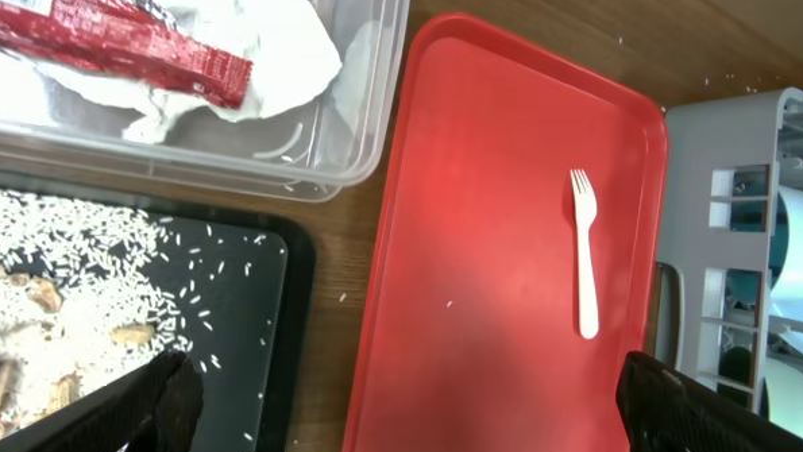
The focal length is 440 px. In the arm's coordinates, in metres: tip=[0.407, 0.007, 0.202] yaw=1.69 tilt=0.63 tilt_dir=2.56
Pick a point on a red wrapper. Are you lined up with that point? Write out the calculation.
Red wrapper: at (56, 18)
Going straight down, the gripper lands at: (272, 273)
Gap right in the picture ≈ -0.105 m
Gap up in the picture ≈ 0.128 m
Picture right, in the arm's axes = (cos(yaw), sin(yaw)) = (cos(1.69), sin(1.69)) = (-0.119, 0.993)
Picture up, in the arm's axes = (-sin(yaw), cos(yaw)) = (-0.993, -0.119)
Move = gap right * picture right + gap up * picture up = -0.105 * (-0.119, 0.993) + 0.128 * (-0.993, -0.119) = (-0.115, -0.119) m
Target = tip + move = (0.407, 0.007) + (-0.115, -0.119) = (0.292, -0.112) m
Distance to move = sqrt((-0.115)^2 + (-0.119)^2) = 0.165 m
Lined up (within 0.02 m)? 0.165 >= 0.02, so no
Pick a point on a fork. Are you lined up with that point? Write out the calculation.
Fork: at (585, 193)
Going straight down, the gripper lands at: (272, 273)
Gap right in the picture ≈ 0.280 m
Gap up in the picture ≈ 0.063 m
Picture right, in the arm's axes = (cos(yaw), sin(yaw)) = (cos(1.69), sin(1.69)) = (-0.119, 0.993)
Picture up, in the arm's axes = (-sin(yaw), cos(yaw)) = (-0.993, -0.119)
Move = gap right * picture right + gap up * picture up = 0.280 * (-0.119, 0.993) + 0.063 * (-0.993, -0.119) = (-0.096, 0.271) m
Target = tip + move = (0.407, 0.007) + (-0.096, 0.271) = (0.311, 0.278) m
Distance to move = sqrt((-0.096)^2 + 0.271^2) = 0.288 m
Lined up (within 0.02 m)? 0.288 >= 0.02, so no
